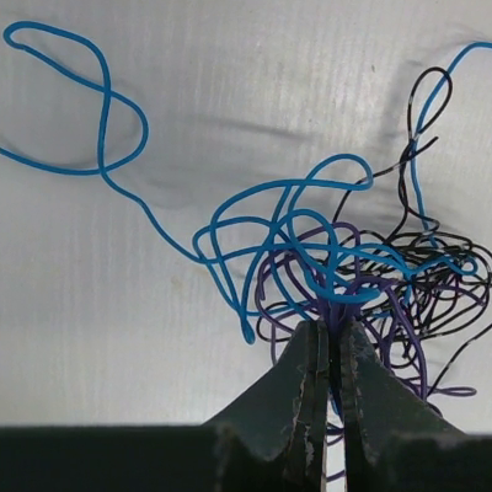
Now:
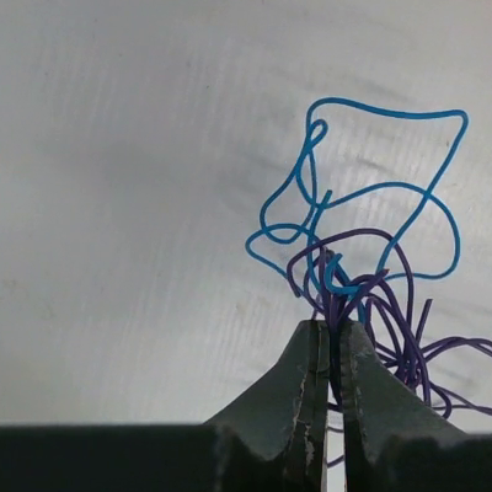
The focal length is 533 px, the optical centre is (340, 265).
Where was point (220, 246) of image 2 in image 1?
[140, 220]
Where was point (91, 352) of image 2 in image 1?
[25, 352]
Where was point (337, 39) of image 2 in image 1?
out of view
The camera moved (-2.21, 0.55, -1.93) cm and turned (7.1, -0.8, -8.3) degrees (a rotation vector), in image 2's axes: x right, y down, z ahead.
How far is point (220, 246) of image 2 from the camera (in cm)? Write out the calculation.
Match in image 1: (140, 220)
Lens distortion: small
With the camera's turn undone = (140, 220) rotated by (-7.1, 0.8, 8.3) degrees = (153, 258)
Parallax in x = 153 - 220 = -67 px
Pixels from centre = 153 - 340 = -187 px
Depth = (focal length * move right - pixels from centre * move ahead) / parallax = (533 * (-2.21) - (-187) * (-1.93)) / (-67) = (-1177.93 - 360.91) / (-67) = -1538.84 / (-67) = 23.0 cm
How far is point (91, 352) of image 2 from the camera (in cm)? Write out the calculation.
Match in image 1: (25, 352)
Lens distortion: small
With the camera's turn undone = (25, 352) rotated by (-7.1, 0.8, 8.3) degrees = (14, 373)
Parallax in x = 14 - 91 = -77 px
Pixels from centre = 14 - 340 = -326 px
Depth = (focal length * move right - pixels from centre * move ahead) / parallax = (533 * (-2.21) - (-326) * (-1.93)) / (-77) = (-1177.93 - 629.18) / (-77) = -1807.11 / (-77) = 23.5 cm
